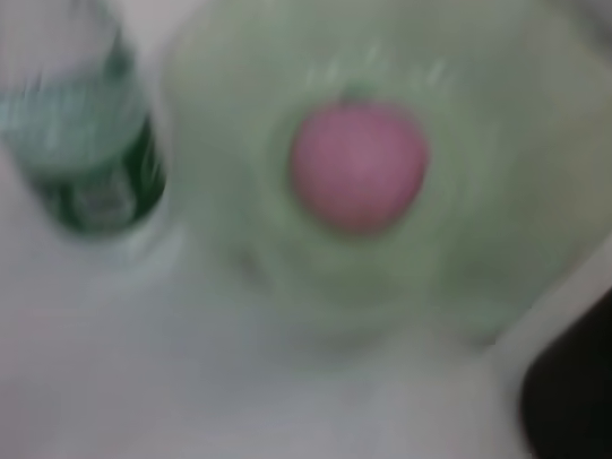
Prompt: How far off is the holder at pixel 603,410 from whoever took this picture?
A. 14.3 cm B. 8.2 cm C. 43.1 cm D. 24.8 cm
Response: D

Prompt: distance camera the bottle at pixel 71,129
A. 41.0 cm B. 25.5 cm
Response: B

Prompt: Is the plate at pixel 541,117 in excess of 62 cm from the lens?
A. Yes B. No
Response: B

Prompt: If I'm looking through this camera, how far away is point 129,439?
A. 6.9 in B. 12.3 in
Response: B

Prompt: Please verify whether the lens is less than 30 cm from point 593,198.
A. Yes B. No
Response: B

